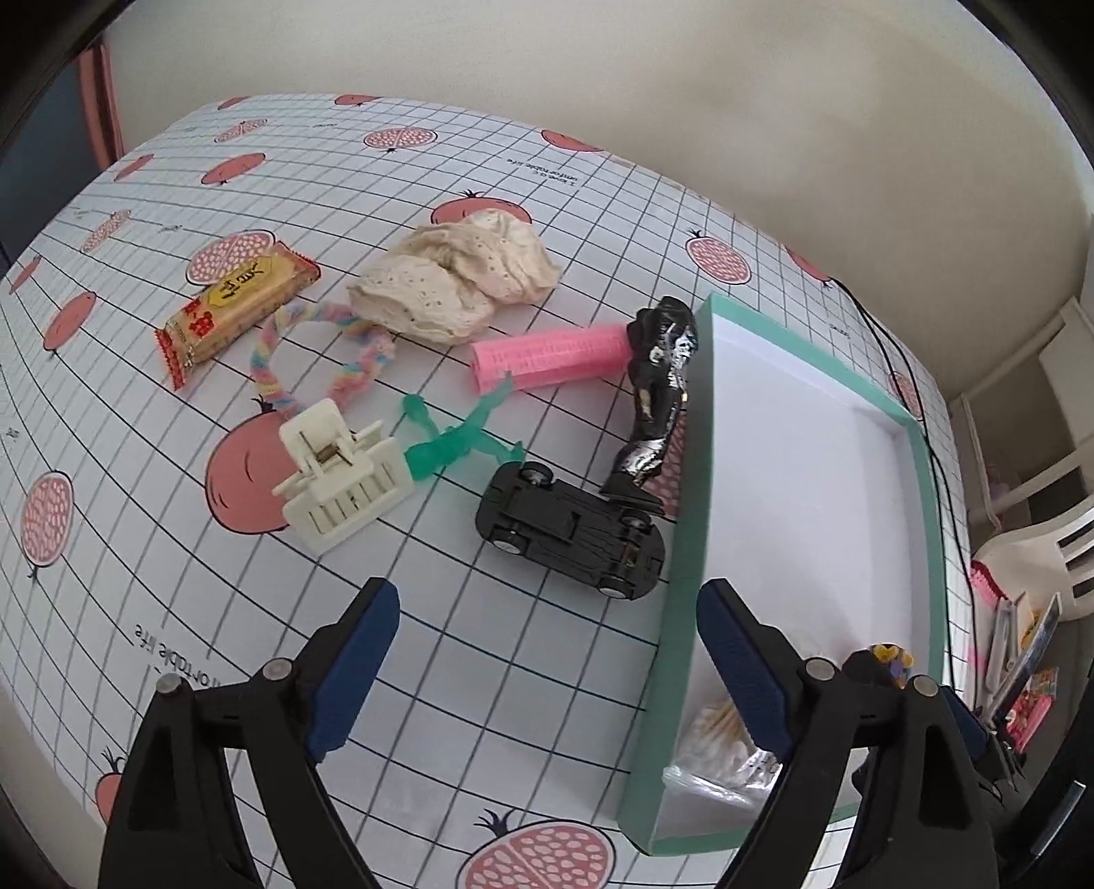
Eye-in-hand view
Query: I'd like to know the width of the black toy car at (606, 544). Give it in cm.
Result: About 3.4 cm.
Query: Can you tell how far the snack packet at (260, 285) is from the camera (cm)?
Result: 16.9 cm or so.
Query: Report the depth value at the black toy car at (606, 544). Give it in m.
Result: The depth is 0.160 m.
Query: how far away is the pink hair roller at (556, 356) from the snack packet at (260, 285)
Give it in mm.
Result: That's roughly 164 mm.
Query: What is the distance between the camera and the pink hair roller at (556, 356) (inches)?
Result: About 7.5 in from the camera.
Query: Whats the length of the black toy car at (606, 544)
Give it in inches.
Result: It comes to about 3.0 in.
